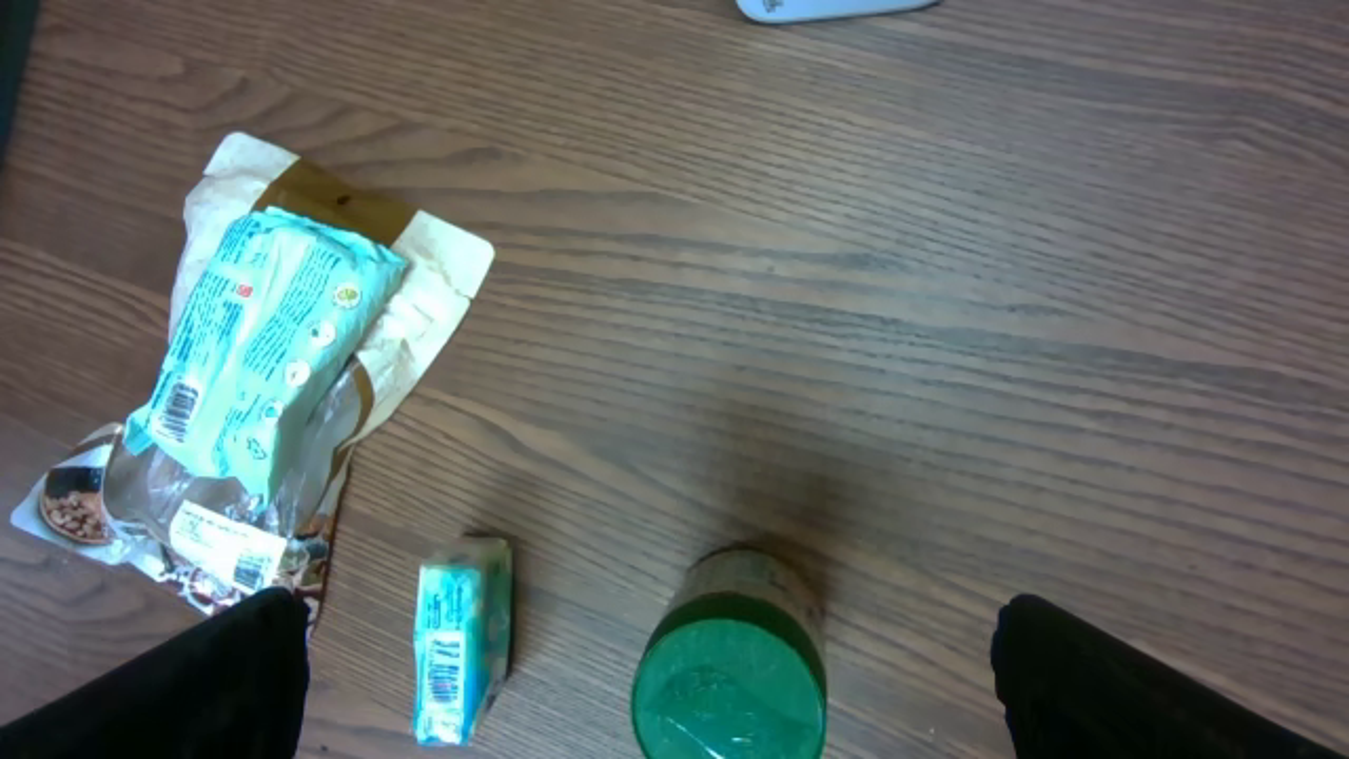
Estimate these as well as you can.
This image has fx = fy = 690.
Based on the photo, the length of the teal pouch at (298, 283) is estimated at 12.4cm.
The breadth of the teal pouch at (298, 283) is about 6.7cm.
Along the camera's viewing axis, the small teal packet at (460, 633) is 27.9cm out.
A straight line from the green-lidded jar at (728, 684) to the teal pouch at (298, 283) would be 24.0cm long.
